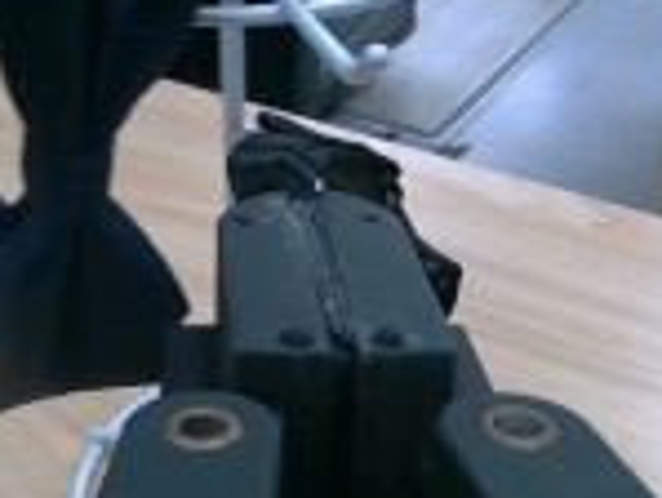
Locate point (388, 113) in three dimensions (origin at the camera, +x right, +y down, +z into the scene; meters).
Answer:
(0.112, -0.275, 1.976)

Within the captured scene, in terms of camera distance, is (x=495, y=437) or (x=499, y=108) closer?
(x=495, y=437)

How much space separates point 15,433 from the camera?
0.364 meters

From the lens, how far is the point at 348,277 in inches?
3.69

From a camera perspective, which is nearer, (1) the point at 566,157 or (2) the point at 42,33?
(2) the point at 42,33

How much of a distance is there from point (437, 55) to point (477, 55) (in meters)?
0.090

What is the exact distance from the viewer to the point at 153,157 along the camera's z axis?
538 millimetres

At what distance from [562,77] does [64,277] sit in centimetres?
205.2

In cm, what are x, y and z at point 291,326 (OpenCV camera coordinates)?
(-0.4, 0.7, 8.6)

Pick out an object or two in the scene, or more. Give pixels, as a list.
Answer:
- bow tie (77, 28)

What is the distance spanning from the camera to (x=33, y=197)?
0.589 ft

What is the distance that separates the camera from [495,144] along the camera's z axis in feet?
6.170

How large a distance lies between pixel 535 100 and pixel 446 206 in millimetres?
1602

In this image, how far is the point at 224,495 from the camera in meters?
0.064

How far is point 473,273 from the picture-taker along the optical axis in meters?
0.466

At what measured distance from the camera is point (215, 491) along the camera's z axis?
0.212 ft

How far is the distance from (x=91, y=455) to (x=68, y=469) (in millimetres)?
10

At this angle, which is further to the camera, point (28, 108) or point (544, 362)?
point (544, 362)
